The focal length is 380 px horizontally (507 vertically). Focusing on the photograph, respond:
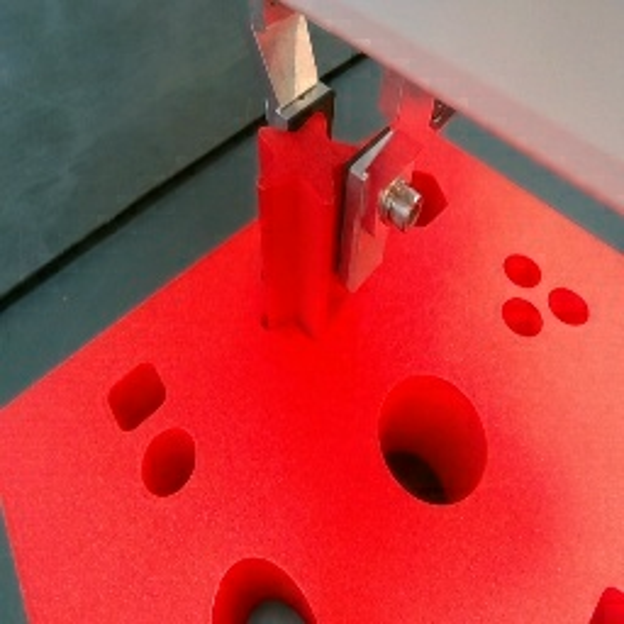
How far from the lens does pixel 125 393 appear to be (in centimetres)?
14.3

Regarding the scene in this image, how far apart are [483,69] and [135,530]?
126 millimetres

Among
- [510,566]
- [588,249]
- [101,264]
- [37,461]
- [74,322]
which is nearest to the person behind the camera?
[510,566]

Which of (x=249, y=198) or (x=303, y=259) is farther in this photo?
(x=249, y=198)

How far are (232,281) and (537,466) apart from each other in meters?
0.121

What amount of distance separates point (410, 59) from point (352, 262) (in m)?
0.056

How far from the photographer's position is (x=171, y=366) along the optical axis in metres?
0.141

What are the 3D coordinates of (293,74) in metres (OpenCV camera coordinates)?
(-0.003, -0.057, 0.121)

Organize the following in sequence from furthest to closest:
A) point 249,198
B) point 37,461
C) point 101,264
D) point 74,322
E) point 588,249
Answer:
point 249,198 → point 101,264 → point 74,322 → point 588,249 → point 37,461

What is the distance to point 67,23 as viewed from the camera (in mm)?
228

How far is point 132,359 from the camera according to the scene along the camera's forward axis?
144 mm

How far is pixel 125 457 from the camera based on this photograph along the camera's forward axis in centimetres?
12.6

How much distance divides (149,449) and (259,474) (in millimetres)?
38

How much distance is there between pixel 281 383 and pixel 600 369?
11.5cm

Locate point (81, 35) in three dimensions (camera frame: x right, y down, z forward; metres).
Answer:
(-0.137, -0.128, 0.232)

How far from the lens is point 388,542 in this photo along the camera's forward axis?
11.1 cm

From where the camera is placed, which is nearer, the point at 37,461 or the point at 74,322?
the point at 37,461

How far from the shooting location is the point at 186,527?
0.115 metres

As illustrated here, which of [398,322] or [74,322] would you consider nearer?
[398,322]

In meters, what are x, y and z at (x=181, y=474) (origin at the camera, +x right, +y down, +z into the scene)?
(-0.046, 0.044, 0.141)

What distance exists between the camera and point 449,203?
17.8 cm

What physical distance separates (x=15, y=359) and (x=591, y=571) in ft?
0.860

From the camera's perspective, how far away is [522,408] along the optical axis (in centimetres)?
12.9
